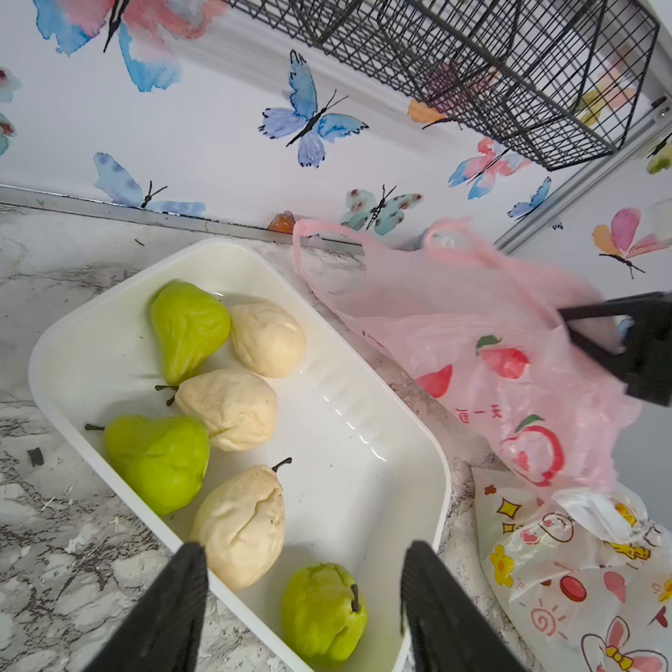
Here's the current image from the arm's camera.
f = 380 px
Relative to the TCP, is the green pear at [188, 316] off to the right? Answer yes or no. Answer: no
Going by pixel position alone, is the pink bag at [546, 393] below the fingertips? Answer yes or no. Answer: no
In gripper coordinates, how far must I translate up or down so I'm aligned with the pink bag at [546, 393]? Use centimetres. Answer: 10.5 down
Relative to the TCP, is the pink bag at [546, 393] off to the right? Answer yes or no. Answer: yes
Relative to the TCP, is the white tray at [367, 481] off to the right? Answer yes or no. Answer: yes
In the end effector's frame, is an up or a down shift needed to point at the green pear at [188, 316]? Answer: down
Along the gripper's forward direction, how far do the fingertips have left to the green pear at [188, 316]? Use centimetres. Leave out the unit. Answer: 24.9
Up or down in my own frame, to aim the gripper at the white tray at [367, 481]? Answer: down
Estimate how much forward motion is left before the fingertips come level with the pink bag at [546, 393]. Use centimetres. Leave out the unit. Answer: 22.3
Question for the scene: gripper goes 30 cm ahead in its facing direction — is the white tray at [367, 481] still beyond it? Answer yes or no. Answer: no
